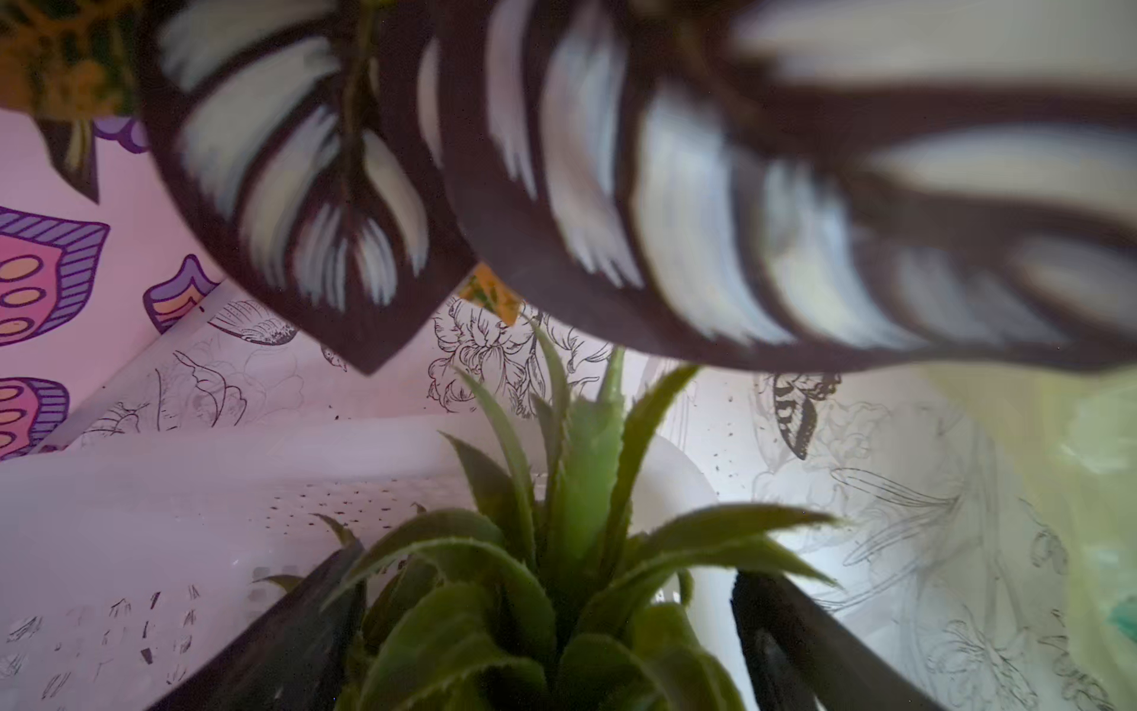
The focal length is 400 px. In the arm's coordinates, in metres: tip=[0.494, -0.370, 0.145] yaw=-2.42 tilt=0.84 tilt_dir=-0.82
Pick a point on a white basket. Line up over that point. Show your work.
White basket: at (116, 630)
Spot straight below the gripper: (560, 541)
Offset right in the picture ≈ -0.233 m
Offset up in the picture ≈ -0.039 m
Picture right, in the arm's axes = (cos(yaw), sin(yaw)) = (cos(-2.42), sin(-2.42)) = (-0.751, -0.661)
Picture up, in the arm's axes = (-sin(yaw), cos(yaw)) = (0.661, -0.751)
Move = offset right × picture right + offset up × picture up = -0.233 × (-0.751, -0.661) + (-0.039) × (0.661, -0.751) = (0.149, 0.183) m
Target = tip + move = (0.494, -0.370) + (0.149, 0.183) = (0.643, -0.187) m
Length of the move = √(0.149² + 0.183²) = 0.236 m
Already lined up (within 0.02 m)? 0.236 ≥ 0.02, so no
